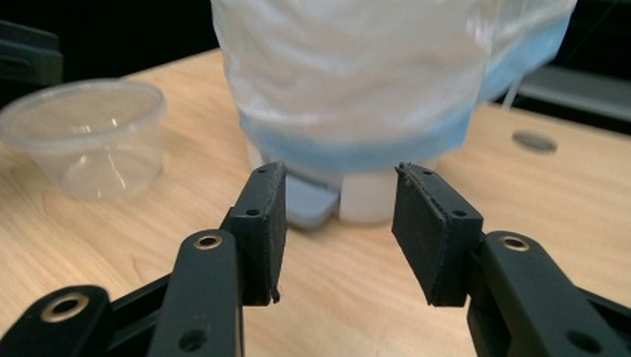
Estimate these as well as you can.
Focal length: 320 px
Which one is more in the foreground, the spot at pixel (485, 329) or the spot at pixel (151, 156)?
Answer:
The spot at pixel (485, 329) is nearer.
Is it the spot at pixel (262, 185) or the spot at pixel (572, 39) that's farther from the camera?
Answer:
It would be the spot at pixel (572, 39).
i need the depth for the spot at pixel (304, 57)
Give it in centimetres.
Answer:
About 16.2 cm.
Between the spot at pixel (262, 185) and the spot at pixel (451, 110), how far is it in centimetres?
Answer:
Estimated: 14.4 cm.
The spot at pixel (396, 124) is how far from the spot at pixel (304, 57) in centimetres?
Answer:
I'd say 6.5 cm.
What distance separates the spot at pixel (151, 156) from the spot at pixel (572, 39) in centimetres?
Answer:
It comes to 191.6 cm.
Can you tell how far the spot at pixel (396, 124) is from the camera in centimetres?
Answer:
It's 18.7 cm away.
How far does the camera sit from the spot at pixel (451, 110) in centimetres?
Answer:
That's 19.1 cm.
